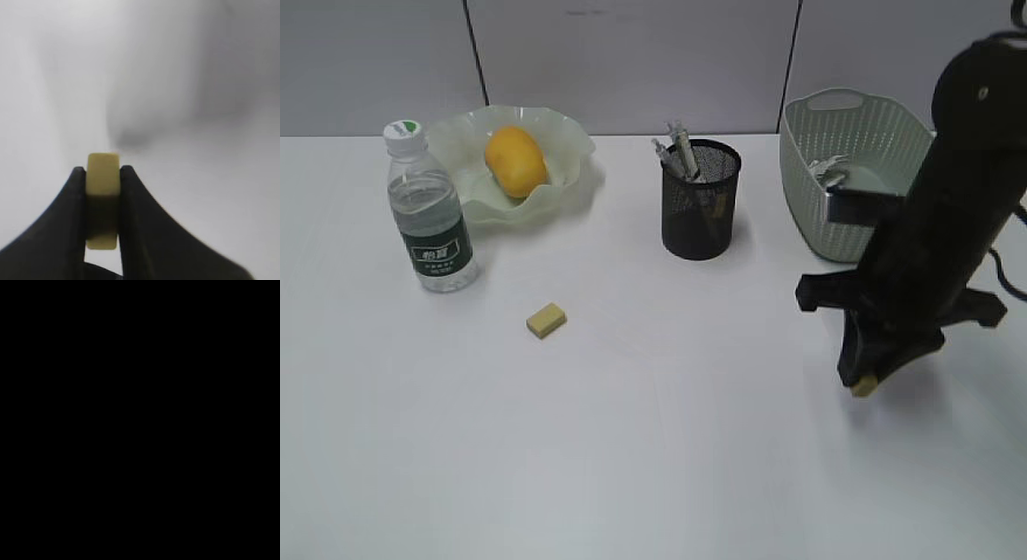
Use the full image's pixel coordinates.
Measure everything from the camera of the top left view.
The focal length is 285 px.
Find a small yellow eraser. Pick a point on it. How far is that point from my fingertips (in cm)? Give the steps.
Where the fingertips would meet: at (104, 189), depth ~ 12.1 cm
Small yellow eraser: at (104, 166), depth ~ 10.6 cm
Ahead = object depth - fingertip depth = 10.6 - 12.1 = -1.5 cm
Right of the fingertips ~ 0.0 cm
Down from the fingertips ~ -1.2 cm
Total distance = sqrt(ahead**2 + right**2 + down**2) = sqrt((-1.5)**2 + 0.0**2 + (-1.2)**2) = 1.9 cm
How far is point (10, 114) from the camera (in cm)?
14.7
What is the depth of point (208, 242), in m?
0.181
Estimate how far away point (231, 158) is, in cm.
14.3
